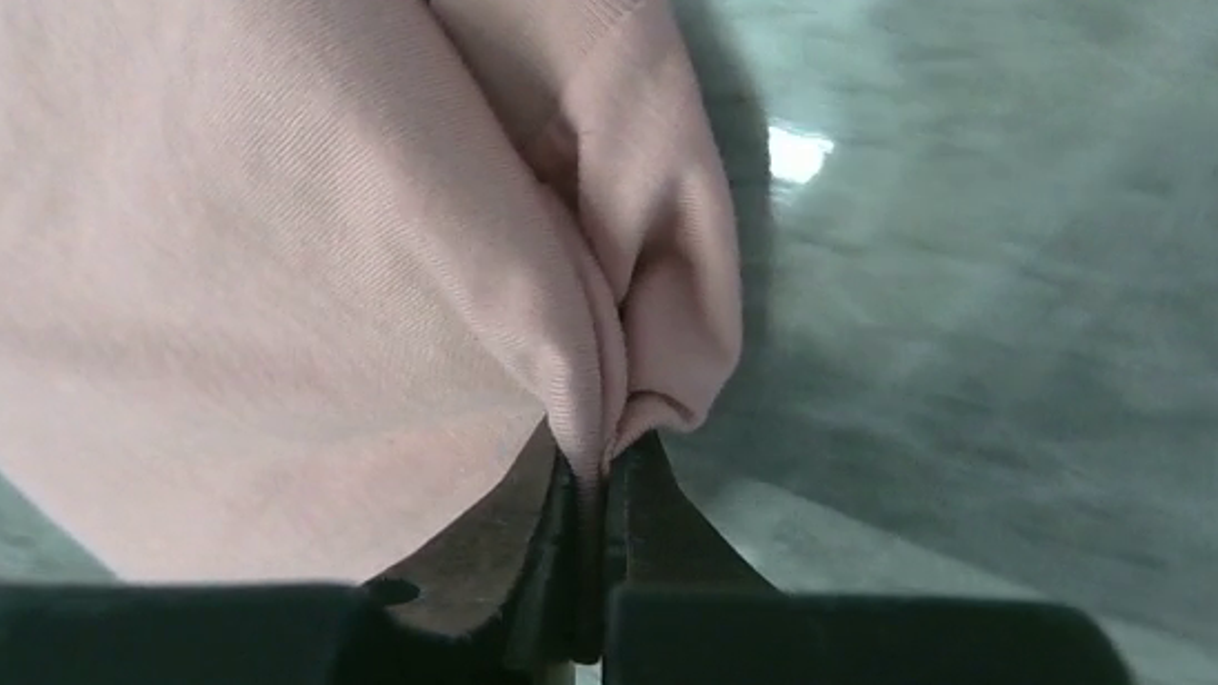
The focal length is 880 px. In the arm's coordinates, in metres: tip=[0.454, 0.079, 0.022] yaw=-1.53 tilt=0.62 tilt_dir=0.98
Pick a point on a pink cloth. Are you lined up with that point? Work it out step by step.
Pink cloth: at (274, 221)
Spot straight below the gripper: (620, 406)
Error right in the image ≈ -0.056 m
Error up in the image ≈ 0.031 m
Image right, in the arm's axes = (cos(yaw), sin(yaw)) = (cos(-1.53), sin(-1.53)) = (0.041, -0.999)
Image up, in the arm's axes = (-sin(yaw), cos(yaw)) = (0.999, 0.041)
Move = error right × image right + error up × image up = -0.056 × (0.041, -0.999) + 0.031 × (0.999, 0.041) = (0.029, 0.057) m
New position = tip + move = (0.454, 0.079) + (0.029, 0.057) = (0.483, 0.136) m
Distance to move = √(0.029² + 0.057²) = 0.064 m
Lined up (within 0.02 m)? 0.064 ≥ 0.02, so no
